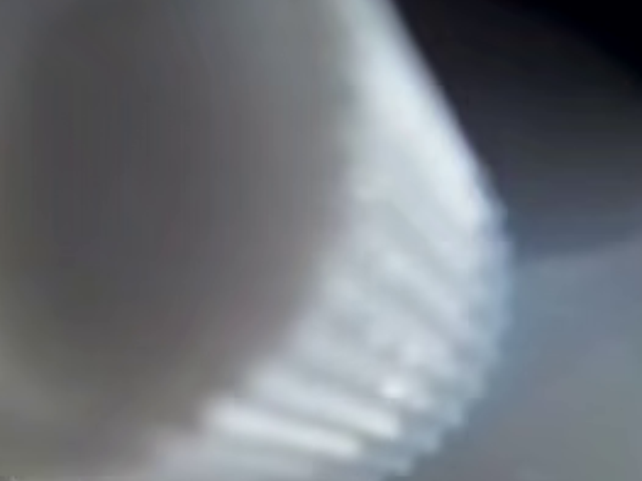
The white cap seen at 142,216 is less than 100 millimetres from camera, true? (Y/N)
Y.
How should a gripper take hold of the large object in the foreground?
The gripper should close gently on opposite sides of its outer rim, where the ridges may help to prevent slipping.
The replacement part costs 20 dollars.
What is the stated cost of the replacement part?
The stated cost of the replacement part is 20 dollars.
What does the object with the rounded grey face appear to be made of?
It appears to be made of plastic, although the blur makes this uncertain.
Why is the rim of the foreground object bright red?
The rim is not bright red; it is whitish.
